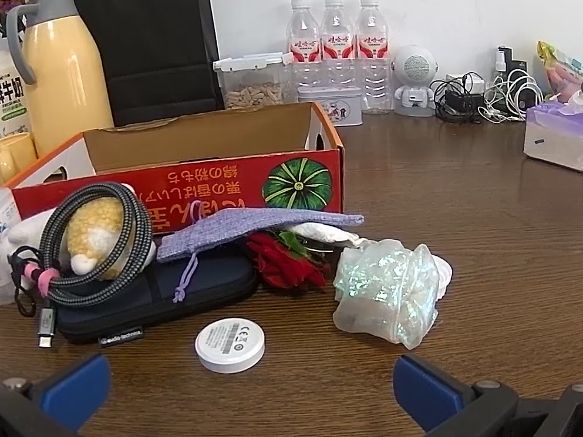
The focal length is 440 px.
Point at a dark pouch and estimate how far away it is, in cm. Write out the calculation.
Position in the image: (224, 278)
Endpoints: (59, 330), (250, 262)
Span in pixels = √((250 - 59)² + (330 - 262)²) = 203 px
Real span ≈ 13.7 cm
Depth = focal length × real span / span in pixels = 440 × 13.7 / 203 = 29.7 cm
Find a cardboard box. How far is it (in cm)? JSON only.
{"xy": [208, 172], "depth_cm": 36.0}
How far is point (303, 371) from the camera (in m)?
0.237
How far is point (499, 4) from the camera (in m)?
0.672
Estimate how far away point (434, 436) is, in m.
0.068
